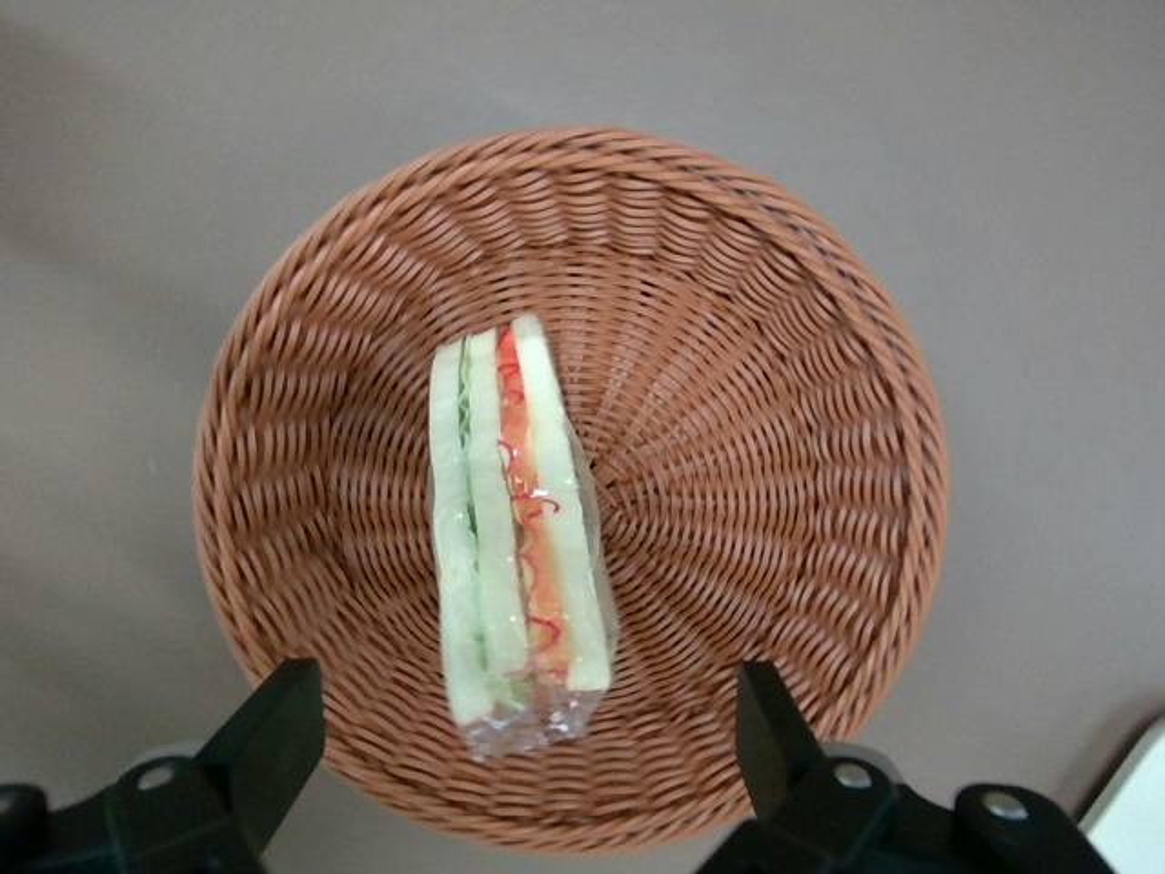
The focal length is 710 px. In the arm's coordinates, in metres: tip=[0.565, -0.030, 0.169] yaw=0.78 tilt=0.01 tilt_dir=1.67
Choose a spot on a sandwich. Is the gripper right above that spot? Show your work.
Sandwich: at (514, 528)
Spot straight below the gripper: (546, 587)
Error right in the picture ≈ -0.011 m
Error up in the picture ≈ 0.015 m
Picture right, in the arm's axes = (cos(yaw), sin(yaw)) = (cos(0.78), sin(0.78)) = (0.711, 0.703)
Picture up, in the arm's axes = (-sin(yaw), cos(yaw)) = (-0.703, 0.711)
Move = error right × picture right + error up × picture up = -0.011 × (0.711, 0.703) + 0.015 × (-0.703, 0.711) = (-0.018, 0.003) m
Target = tip + move = (0.565, -0.030) + (-0.018, 0.003) = (0.547, -0.027) m
Length of the move = √((-0.018)² + 0.003²) = 0.018 m
Lined up (within 0.02 m)? 0.018 < 0.02, so yes
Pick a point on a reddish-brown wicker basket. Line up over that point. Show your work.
Reddish-brown wicker basket: at (765, 456)
Spot straight below the gripper: (546, 587)
Error right in the picture ≈ 0.092 m
Error up in the picture ≈ 0.023 m
Picture right, in the arm's axes = (cos(yaw), sin(yaw)) = (cos(0.78), sin(0.78)) = (0.711, 0.703)
Picture up, in the arm's axes = (-sin(yaw), cos(yaw)) = (-0.703, 0.711)
Move = error right × picture right + error up × picture up = 0.092 × (0.711, 0.703) + 0.023 × (-0.703, 0.711) = (0.049, 0.081) m
Target = tip + move = (0.565, -0.030) + (0.049, 0.081) = (0.614, 0.051) m
Length of the move = √(0.049² + 0.081²) = 0.095 m
Lined up already (within 0.02 m)? 0.095 ≥ 0.02, so no
